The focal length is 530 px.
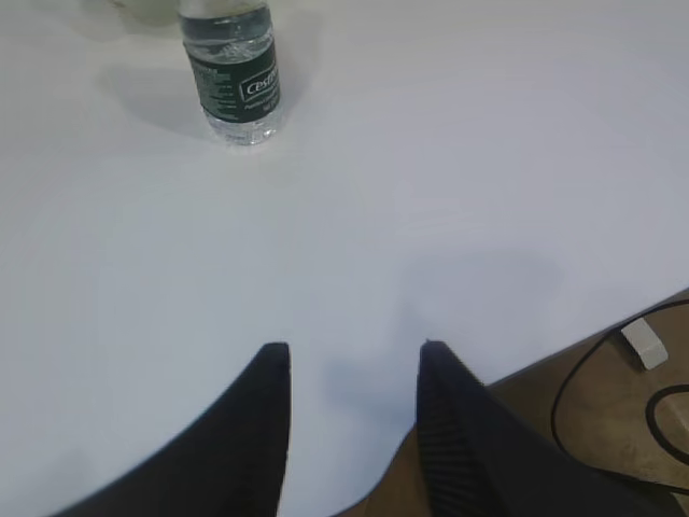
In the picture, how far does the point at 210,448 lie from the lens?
3.04 inches

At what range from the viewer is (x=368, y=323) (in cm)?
34.3

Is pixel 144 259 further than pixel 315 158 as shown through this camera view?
No

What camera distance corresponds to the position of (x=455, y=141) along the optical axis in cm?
41.9

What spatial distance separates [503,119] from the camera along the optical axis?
432mm

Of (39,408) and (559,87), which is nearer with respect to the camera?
(39,408)

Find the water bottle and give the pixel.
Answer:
(233,71)

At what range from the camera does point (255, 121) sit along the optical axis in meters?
0.392

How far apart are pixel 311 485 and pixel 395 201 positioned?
0.197m

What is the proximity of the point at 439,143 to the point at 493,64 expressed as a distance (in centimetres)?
10.5

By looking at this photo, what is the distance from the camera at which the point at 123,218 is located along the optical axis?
0.378 metres

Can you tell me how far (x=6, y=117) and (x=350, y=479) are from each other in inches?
14.84

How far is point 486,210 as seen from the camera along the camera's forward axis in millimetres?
388

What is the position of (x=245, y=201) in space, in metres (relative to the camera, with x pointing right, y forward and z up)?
(-0.073, 0.387, 0.028)

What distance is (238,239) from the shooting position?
14.62 inches

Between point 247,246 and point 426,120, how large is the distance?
0.179 m

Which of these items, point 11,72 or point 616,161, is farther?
point 11,72

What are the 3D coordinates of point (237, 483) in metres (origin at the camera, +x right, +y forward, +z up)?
(-0.015, 0.072, -0.033)
